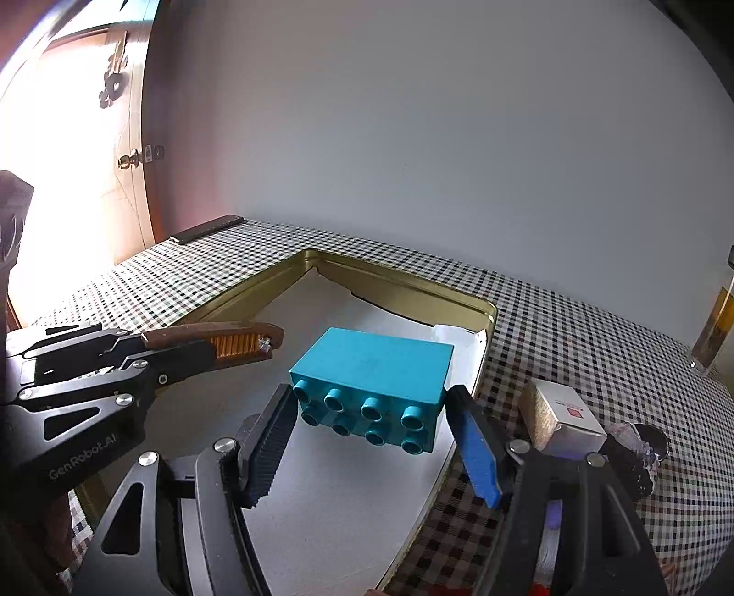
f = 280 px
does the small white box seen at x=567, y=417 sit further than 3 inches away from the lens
yes
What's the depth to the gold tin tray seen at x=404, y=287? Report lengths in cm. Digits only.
25.9
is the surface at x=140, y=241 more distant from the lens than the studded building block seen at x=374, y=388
yes
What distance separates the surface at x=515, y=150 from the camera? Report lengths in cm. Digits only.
30.0
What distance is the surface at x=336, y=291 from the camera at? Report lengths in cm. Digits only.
28.3
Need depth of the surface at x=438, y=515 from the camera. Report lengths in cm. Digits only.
12.4
